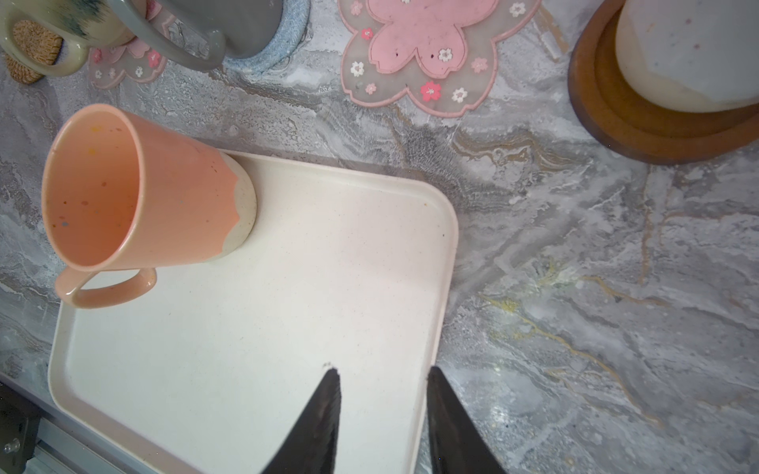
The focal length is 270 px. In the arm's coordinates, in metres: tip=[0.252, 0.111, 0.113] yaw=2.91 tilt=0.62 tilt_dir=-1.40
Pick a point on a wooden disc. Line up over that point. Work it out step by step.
Wooden disc: at (616, 122)
Spot straight below the gripper: (416, 319)
Offset right in the image ~ 0.123 m
Offset up in the image ~ 0.116 m
Image right, in the arm's axes = (cos(yaw), sin(yaw)) = (cos(2.91), sin(2.91)) = (-0.973, 0.230)
Image up, in the arm's axes = (-sin(yaw), cos(yaw)) = (-0.230, -0.973)
Move = offset right * image right + offset up * image up = 0.123 * (-0.973, 0.230) + 0.116 * (-0.230, -0.973) = (-0.146, -0.085) m
Goal = tip + move = (0.252, 0.111) + (-0.146, -0.085) = (0.106, 0.026) m
Length of the move = sqrt((-0.146)**2 + (-0.085)**2) = 0.169 m
Lined up to begin with (within 0.02 m)? 0.169 >= 0.02, so no
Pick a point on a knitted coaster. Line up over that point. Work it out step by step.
Knitted coaster: at (284, 53)
Spot straight below the gripper: (416, 319)
Offset right in the image ~ -0.112 m
Offset up in the image ~ 0.208 m
Image right, in the arm's axes = (cos(yaw), sin(yaw)) = (cos(2.91), sin(2.91)) = (-0.973, 0.230)
Image up, in the arm's axes = (-sin(yaw), cos(yaw)) = (-0.230, -0.973)
Move = offset right * image right + offset up * image up = -0.112 * (-0.973, 0.230) + 0.208 * (-0.230, -0.973) = (0.061, -0.228) m
Goal = tip + move = (0.252, 0.111) + (0.061, -0.228) = (0.313, -0.117) m
Length of the move = sqrt(0.061**2 + (-0.228)**2) = 0.236 m
Lined up to begin with (within 0.02 m)? 0.236 >= 0.02, so no
